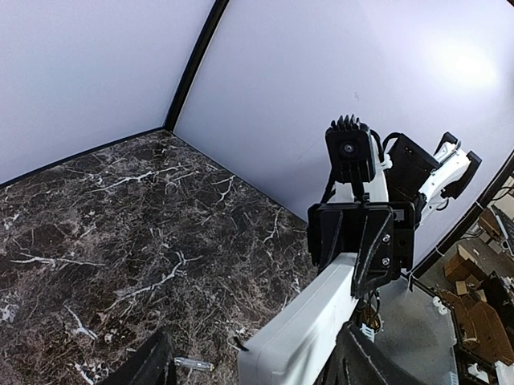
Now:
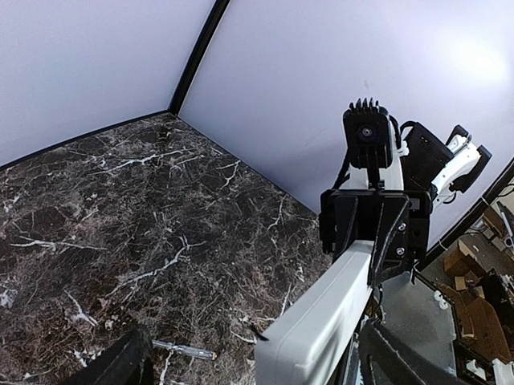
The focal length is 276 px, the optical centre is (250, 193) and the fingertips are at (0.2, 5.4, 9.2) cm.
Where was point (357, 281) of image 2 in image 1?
[339, 293]
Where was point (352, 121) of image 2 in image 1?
[334, 138]
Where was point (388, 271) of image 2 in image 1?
[373, 281]
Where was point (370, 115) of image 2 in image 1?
[351, 132]
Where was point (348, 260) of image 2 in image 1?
[332, 273]
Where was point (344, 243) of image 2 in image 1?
[329, 256]
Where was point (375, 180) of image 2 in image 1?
[360, 194]
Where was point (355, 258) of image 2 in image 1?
[338, 271]
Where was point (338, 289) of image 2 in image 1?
[319, 301]
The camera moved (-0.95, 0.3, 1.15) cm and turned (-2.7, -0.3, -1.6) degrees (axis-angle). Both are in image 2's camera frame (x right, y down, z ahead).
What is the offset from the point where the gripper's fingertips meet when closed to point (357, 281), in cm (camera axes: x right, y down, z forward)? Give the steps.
Match in image 1: (339, 293)
Lens distortion: too large to triangulate
Depth ~ 12.5 cm
Right of the camera ~ 5.3 cm
Down from the camera ~ 4.3 cm
Offset = (right, down, depth) - fingertips = (5.3, 4.3, 12.5) - (0.2, 5.4, 9.2) = (5.1, -1.1, 3.3) cm
Between the fingers? no
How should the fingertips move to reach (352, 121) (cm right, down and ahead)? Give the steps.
Match in image 1: (334, 138)
Lens distortion: too large to triangulate
Depth ~ 19.3 cm
Right of the camera ~ 7.7 cm
Down from the camera ~ -5.4 cm
Offset = (right, down, depth) - fingertips = (7.7, -5.4, 19.3) - (0.2, 5.4, 9.2) = (7.5, -10.8, 10.1) cm
Between the fingers? no
